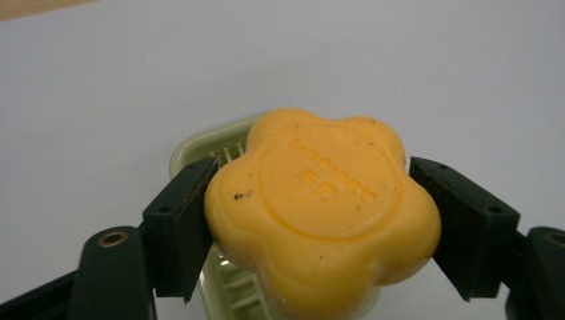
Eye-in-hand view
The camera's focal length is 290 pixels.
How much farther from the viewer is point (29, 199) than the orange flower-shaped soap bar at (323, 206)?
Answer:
4.6 inches.
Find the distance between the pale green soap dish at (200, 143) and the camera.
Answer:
6.6 inches.
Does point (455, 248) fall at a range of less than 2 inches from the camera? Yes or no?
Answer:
No.
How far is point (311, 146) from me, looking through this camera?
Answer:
3.0 inches.
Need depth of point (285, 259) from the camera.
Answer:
2.5 inches.
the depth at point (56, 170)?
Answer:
7.6 inches.
